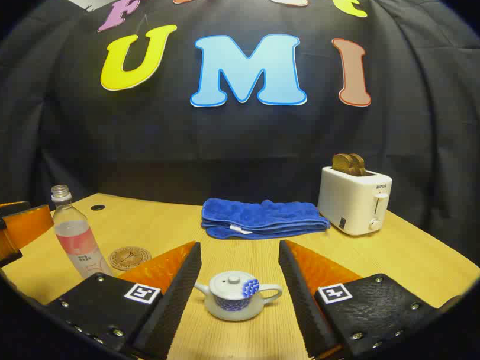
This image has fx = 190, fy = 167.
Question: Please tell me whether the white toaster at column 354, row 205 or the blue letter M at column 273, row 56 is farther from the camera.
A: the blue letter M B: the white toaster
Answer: A: the blue letter M

